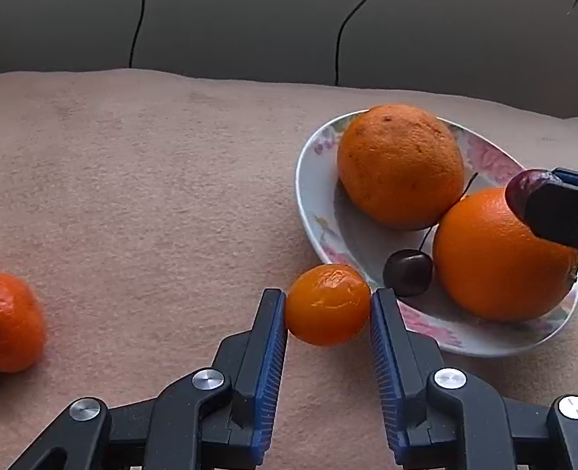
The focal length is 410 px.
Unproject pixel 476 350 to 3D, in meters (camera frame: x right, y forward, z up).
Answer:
(0.078, 0.156, -0.051)

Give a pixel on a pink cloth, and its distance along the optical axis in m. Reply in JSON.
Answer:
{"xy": [123, 180], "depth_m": 0.221}

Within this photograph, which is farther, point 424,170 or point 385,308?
point 424,170

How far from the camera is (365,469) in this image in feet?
0.474

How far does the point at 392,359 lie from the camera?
0.292 ft

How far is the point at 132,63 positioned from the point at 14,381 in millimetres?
374

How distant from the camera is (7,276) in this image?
14.2 cm

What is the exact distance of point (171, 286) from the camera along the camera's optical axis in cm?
18.7

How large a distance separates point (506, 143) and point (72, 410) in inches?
14.81

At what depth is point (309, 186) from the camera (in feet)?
0.678

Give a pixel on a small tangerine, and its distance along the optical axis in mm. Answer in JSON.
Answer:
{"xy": [327, 305], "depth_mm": 113}

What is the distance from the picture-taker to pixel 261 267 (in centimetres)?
20.4

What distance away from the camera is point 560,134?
1.249ft

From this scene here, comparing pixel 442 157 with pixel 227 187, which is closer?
pixel 442 157

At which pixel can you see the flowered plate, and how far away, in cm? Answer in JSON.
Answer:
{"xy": [471, 340], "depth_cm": 16.4}

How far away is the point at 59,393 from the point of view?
14.3cm

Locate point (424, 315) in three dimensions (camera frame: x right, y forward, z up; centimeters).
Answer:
(6.1, 17.9, -3.8)

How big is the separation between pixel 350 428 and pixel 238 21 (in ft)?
1.309

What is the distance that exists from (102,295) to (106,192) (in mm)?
64

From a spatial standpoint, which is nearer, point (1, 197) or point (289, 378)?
point (289, 378)
